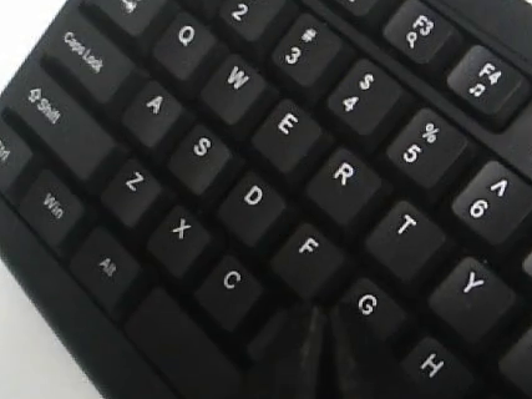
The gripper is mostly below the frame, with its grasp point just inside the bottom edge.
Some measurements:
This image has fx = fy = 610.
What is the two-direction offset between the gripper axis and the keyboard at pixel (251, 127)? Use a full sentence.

In the plane at right angles to the fingers, the tool must move to align with the keyboard at pixel (251, 127) by 0.02 m to the left and 0.04 m up.

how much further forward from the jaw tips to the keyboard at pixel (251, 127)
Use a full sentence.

The gripper's remaining advance to be level with the keyboard at pixel (251, 127) is 0.05 m.

